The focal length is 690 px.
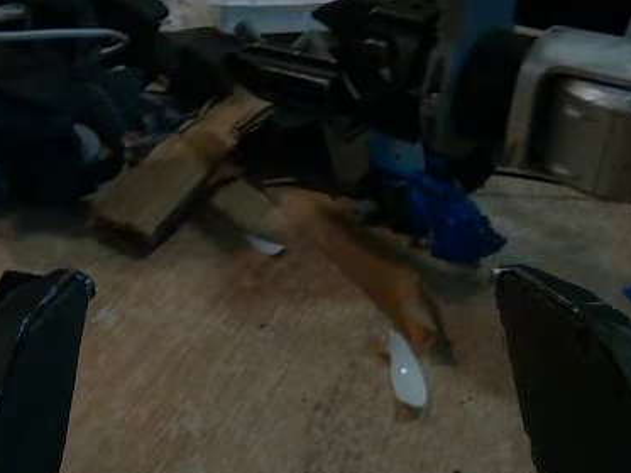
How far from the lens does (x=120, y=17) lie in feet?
1.190

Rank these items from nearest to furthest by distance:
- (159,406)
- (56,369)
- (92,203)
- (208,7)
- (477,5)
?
(56,369) < (159,406) < (477,5) < (92,203) < (208,7)

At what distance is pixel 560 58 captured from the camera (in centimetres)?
27.1

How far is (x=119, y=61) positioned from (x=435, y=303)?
21.4 cm

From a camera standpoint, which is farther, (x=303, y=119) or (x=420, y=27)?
(x=303, y=119)

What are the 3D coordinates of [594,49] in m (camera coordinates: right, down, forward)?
(0.103, -0.070, 0.269)

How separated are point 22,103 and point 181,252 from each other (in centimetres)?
9.6

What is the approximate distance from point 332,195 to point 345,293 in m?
0.082

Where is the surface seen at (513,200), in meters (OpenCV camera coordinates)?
(0.113, -0.021, 0.415)

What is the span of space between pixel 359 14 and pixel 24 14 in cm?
15.0

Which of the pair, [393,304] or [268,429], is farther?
[393,304]

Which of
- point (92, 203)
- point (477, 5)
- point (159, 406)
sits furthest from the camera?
point (92, 203)

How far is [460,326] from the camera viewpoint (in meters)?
0.309

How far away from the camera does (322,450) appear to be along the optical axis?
0.780 ft

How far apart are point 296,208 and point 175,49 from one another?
11.9cm

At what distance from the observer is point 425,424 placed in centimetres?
25.6

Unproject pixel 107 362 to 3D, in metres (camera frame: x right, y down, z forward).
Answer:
(-0.077, 0.047, 0.253)

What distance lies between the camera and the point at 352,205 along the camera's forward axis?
0.377 m

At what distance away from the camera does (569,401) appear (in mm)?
91

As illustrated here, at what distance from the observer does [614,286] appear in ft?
1.171

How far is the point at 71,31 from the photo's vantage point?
11.01 inches

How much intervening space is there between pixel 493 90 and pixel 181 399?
17.2 cm

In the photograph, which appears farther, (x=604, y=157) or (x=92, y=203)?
(x=92, y=203)
